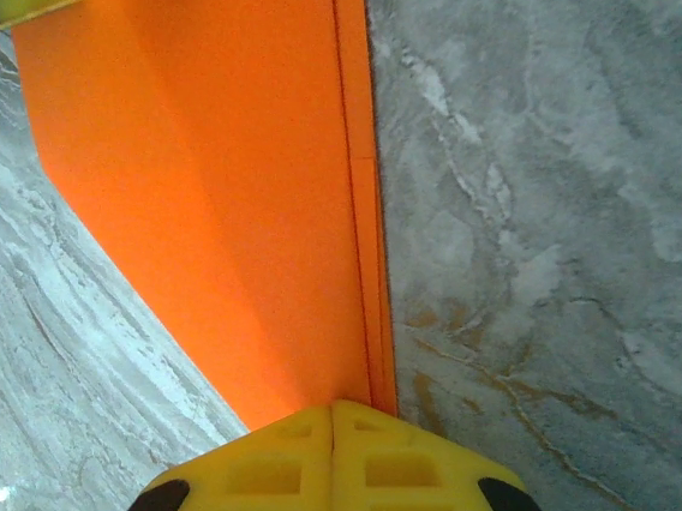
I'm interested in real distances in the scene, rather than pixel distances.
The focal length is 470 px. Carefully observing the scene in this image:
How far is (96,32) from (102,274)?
0.060m

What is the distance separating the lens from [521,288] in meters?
0.071

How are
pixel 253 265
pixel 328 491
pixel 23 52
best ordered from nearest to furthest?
pixel 328 491 < pixel 253 265 < pixel 23 52

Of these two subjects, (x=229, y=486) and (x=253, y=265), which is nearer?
(x=229, y=486)

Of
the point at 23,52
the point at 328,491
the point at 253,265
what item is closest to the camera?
the point at 328,491

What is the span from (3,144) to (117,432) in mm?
93

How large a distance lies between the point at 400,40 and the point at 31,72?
0.333 ft

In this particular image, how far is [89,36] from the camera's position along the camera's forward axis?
0.102 meters

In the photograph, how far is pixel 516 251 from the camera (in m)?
0.070

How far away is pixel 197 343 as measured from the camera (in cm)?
11.0

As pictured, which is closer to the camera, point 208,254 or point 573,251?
point 573,251

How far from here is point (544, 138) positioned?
0.210 ft

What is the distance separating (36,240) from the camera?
138mm

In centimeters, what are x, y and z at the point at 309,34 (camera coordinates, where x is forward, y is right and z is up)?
(7.5, -0.5, 3.6)

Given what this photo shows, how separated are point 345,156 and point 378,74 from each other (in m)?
0.014

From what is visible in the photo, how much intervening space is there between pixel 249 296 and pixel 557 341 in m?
0.058

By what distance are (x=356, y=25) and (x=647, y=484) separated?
8.0 centimetres

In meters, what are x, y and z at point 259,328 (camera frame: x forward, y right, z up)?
(0.098, -0.017, -0.015)

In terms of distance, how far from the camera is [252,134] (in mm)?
85

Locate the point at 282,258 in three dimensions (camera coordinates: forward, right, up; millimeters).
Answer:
(89, -11, -1)

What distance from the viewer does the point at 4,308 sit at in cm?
16.0

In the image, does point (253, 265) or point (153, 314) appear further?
point (153, 314)

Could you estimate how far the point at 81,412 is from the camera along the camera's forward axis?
150 millimetres
